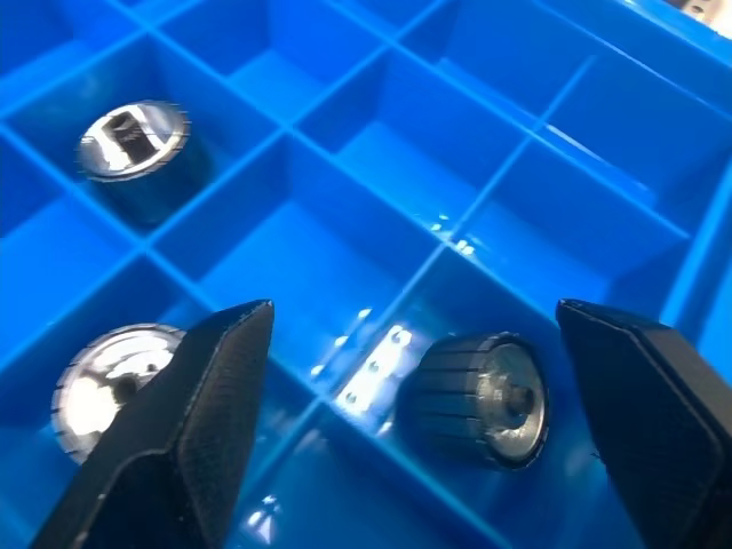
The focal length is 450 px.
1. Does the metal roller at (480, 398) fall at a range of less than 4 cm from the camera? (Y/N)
N
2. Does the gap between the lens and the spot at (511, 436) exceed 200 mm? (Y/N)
N
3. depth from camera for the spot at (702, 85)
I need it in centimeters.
14.5 cm
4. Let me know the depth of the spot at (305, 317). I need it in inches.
5.4 in
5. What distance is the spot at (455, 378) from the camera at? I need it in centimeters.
10.9 cm
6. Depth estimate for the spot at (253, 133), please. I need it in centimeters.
14.0 cm
